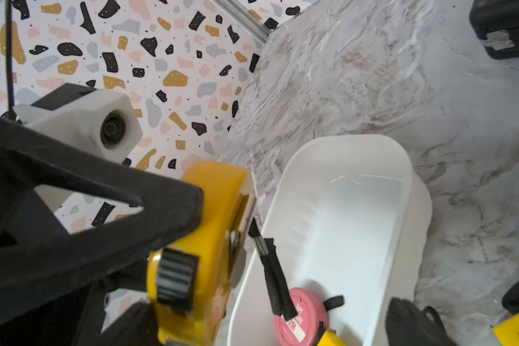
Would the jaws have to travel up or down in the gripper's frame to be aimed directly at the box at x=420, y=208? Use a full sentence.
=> In the end effector's frame, the vertical direction toward the box at x=420, y=208 is down.
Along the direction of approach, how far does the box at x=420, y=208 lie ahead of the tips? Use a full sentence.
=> The fingertips would draw even with the box at x=420, y=208 after a forward move of 4.9 inches.
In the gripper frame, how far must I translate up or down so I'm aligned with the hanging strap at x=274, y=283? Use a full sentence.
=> The up/down move of the end effector in its own frame that lines it up with the hanging strap at x=274, y=283 is 1.4 inches down.
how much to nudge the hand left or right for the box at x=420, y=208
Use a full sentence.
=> For the fingers to line up with the box at x=420, y=208, the hand should shift 4.6 inches to the right.
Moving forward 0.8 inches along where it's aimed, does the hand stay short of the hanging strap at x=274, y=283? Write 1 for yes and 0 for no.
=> 1
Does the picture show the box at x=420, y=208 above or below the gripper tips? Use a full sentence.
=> In the picture, the box at x=420, y=208 is above the gripper tips.
